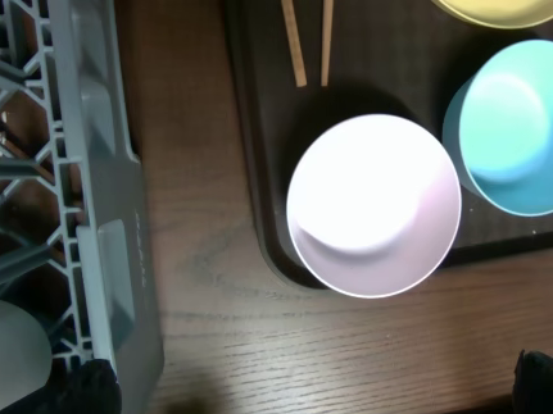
What's the minimum gripper opening that fits around the white bowl at pixel (374, 199)? I need it in cm. Tell me briefly.
The width across the white bowl at pixel (374, 199) works out to 12.0cm.
